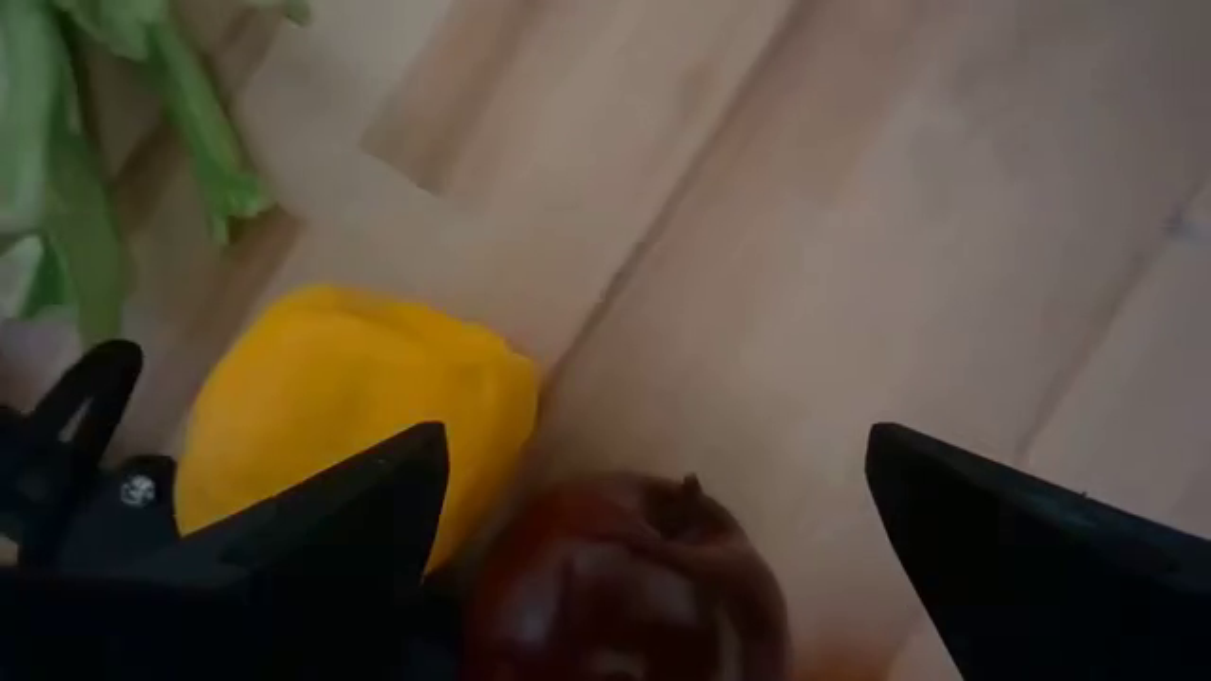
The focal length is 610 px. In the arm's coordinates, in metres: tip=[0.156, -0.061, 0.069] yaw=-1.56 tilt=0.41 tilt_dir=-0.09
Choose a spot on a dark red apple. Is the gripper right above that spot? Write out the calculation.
Dark red apple: at (625, 577)
Going straight down, the gripper lands at: (632, 423)
Offset right in the picture ≈ -0.006 m
Offset up in the picture ≈ -0.027 m
Picture right, in the arm's axes = (cos(yaw), sin(yaw)) = (cos(-1.56), sin(-1.56)) = (0.011, -1.000)
Picture up, in the arm's axes = (-sin(yaw), cos(yaw)) = (1.000, 0.011)
Move = offset right × picture right + offset up × picture up = -0.006 × (0.011, -1.000) + (-0.027) × (1.000, 0.011) = (-0.027, 0.006) m
Goal = tip + move = (0.156, -0.061) + (-0.027, 0.006) = (0.129, -0.055) m
Distance to move = √((-0.027)² + 0.006²) = 0.028 m
Lined up (within 0.02 m)? 0.028 ≥ 0.02, so no
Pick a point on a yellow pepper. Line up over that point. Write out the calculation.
Yellow pepper: at (341, 407)
Going straight down, the gripper lands at: (632, 423)
Offset right in the picture ≈ -0.064 m
Offset up in the picture ≈ 0.008 m
Picture right, in the arm's axes = (cos(yaw), sin(yaw)) = (cos(-1.56), sin(-1.56)) = (0.011, -1.000)
Picture up, in the arm's axes = (-sin(yaw), cos(yaw)) = (1.000, 0.011)
Move = offset right × picture right + offset up × picture up = -0.064 × (0.011, -1.000) + 0.008 × (1.000, 0.011) = (0.007, 0.064) m
Goal = tip + move = (0.156, -0.061) + (0.007, 0.064) = (0.163, 0.003) m
Distance to move = √(0.007² + 0.064²) = 0.064 m
Already lined up (within 0.02 m)? 0.064 ≥ 0.02, so no
